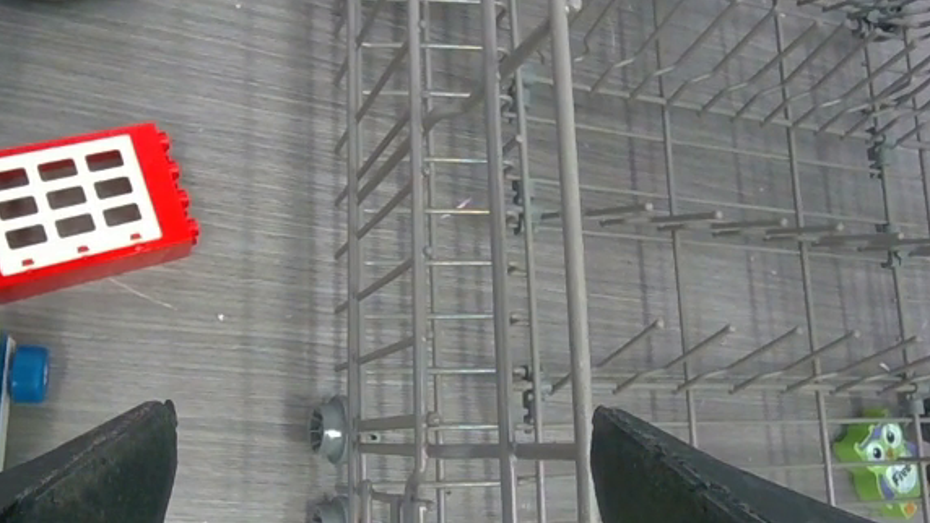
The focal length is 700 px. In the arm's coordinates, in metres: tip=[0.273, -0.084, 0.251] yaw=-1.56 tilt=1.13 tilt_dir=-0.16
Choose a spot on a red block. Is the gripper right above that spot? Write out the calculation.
Red block: at (70, 202)
Going straight down, the gripper lands at: (232, 467)
Offset right in the image ≈ -0.087 m
Offset up in the image ≈ 0.121 m
Image right, in the arm's axes = (cos(yaw), sin(yaw)) = (cos(-1.56), sin(-1.56)) = (0.011, -1.000)
Image up, in the arm's axes = (-sin(yaw), cos(yaw)) = (1.000, 0.011)
Move = offset right × image right + offset up × image up = -0.087 × (0.011, -1.000) + 0.121 × (1.000, 0.011) = (0.120, 0.088) m
Target = tip + move = (0.273, -0.084) + (0.120, 0.088) = (0.393, 0.004) m
Distance to move = √(0.120² + 0.088²) = 0.149 m
Lined up (within 0.02 m)? 0.149 ≥ 0.02, so no
